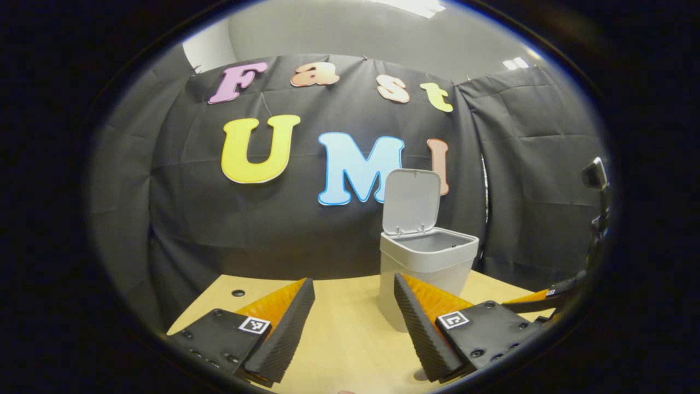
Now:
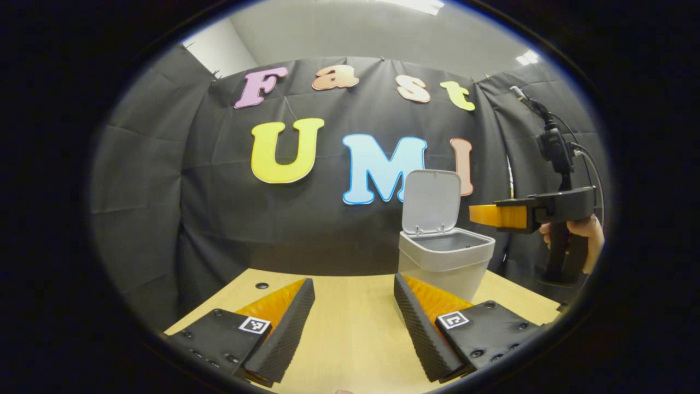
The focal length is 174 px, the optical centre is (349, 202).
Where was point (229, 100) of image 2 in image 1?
[204, 95]
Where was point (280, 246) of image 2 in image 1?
[253, 251]
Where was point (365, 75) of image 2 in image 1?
[346, 74]
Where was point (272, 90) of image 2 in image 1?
[248, 85]
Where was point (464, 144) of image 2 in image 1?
[440, 144]
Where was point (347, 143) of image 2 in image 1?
[323, 142]
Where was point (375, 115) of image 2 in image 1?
[353, 113]
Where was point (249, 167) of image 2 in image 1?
[219, 166]
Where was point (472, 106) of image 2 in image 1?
[450, 108]
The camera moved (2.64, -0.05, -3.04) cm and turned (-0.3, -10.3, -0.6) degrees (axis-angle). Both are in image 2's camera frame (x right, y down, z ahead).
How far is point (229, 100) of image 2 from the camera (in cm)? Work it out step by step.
In image 1: (204, 95)
Lens distortion: too large to triangulate
Estimated depth ≈ 71.9 cm
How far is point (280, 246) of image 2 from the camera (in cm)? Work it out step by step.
In image 1: (253, 251)
Lens distortion: too large to triangulate
Estimated depth ≈ 74.2 cm
